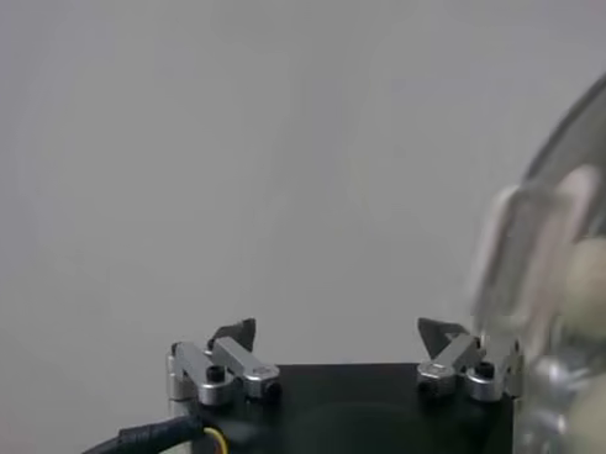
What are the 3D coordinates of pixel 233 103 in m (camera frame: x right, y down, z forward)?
(-0.100, -0.181, 0.596)

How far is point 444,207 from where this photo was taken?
57.6cm

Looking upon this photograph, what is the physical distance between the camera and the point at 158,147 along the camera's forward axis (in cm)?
61.1

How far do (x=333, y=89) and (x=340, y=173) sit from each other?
11.9 centimetres

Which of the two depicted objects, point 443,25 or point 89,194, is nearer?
point 443,25

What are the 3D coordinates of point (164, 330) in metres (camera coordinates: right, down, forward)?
(-0.211, 0.158, 0.624)

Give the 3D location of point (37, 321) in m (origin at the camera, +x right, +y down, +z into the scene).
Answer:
(-0.414, 0.148, 0.640)

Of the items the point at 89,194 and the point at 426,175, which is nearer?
the point at 426,175

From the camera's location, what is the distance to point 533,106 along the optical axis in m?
0.558

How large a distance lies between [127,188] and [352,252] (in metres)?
0.350

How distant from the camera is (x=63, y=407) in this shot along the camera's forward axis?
646mm

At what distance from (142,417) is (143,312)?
16.7 centimetres

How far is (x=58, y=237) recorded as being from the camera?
631mm

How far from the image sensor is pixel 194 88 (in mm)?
602

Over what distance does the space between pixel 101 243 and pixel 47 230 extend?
0.089 m

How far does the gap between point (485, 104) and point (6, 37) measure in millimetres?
710

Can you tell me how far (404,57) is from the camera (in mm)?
569

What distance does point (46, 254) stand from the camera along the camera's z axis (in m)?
0.634

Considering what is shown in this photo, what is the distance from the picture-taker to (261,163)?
597 mm

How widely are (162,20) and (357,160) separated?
0.353 metres
